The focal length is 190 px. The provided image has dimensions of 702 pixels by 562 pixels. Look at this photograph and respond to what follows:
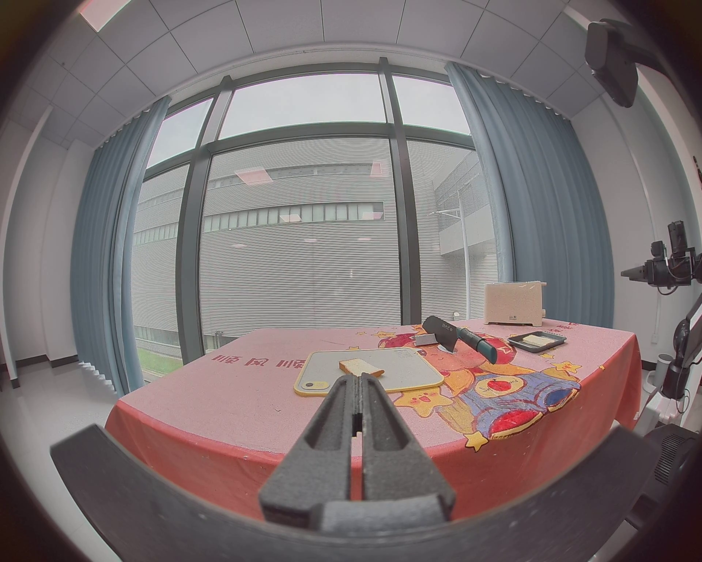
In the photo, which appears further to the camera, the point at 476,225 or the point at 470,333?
the point at 476,225

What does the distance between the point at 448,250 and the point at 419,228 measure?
8.79 inches

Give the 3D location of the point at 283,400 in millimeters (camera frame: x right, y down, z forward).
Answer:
(-104, 177, 260)

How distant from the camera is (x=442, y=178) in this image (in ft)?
3.596

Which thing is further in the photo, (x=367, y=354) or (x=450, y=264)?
(x=450, y=264)

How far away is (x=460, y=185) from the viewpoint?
43.08 inches

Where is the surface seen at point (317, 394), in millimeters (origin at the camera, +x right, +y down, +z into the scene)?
(-54, 172, 278)

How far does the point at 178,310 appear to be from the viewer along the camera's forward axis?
0.977 m

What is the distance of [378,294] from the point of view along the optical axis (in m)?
1.097

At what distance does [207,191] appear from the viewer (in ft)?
3.607

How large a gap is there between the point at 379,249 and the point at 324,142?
2.658 feet

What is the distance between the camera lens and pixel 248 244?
108.9 centimetres

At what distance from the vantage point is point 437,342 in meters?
0.499

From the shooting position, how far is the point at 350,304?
109.5 cm

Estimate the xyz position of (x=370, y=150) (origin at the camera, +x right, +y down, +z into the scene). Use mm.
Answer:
(119, -871, 1086)

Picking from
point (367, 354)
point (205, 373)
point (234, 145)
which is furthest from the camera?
point (234, 145)

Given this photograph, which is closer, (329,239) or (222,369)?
(222,369)

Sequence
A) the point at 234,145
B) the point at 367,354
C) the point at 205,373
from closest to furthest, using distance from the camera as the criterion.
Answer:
the point at 205,373 < the point at 367,354 < the point at 234,145

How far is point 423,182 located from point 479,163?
1.652 ft

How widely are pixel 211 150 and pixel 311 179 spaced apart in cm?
88.5

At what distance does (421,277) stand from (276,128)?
1379 mm

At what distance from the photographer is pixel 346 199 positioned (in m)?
1.090
